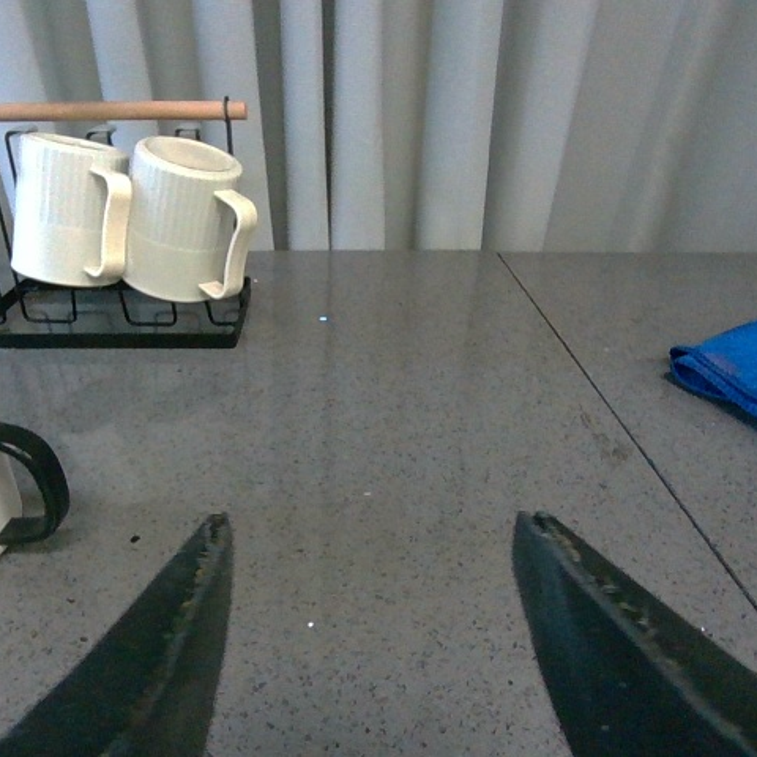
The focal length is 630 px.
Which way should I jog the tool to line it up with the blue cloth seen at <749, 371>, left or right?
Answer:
right
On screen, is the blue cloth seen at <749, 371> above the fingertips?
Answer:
yes
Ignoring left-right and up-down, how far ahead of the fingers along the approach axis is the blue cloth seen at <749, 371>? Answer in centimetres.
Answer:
27.8 centimetres
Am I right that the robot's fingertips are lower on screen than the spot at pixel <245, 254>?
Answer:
yes
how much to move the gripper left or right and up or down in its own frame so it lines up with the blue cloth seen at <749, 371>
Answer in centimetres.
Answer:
right: 28.1 centimetres; down: 12.3 centimetres
